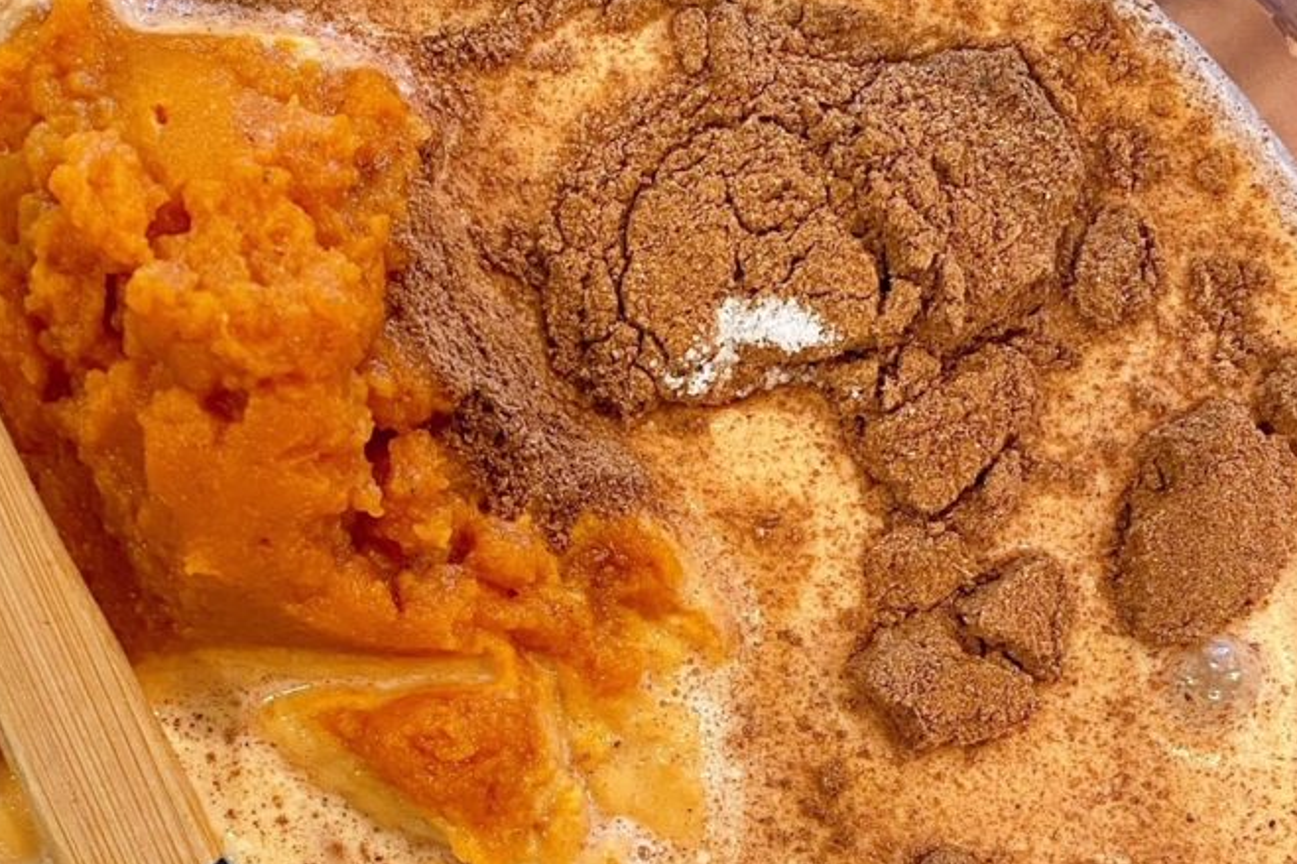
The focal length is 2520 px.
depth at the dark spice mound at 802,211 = 10.5 inches.
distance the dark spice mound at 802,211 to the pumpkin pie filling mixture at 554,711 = 2.3 inches.
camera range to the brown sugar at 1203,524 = 10.6 inches.
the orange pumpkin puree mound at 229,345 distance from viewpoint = 9.3 inches.
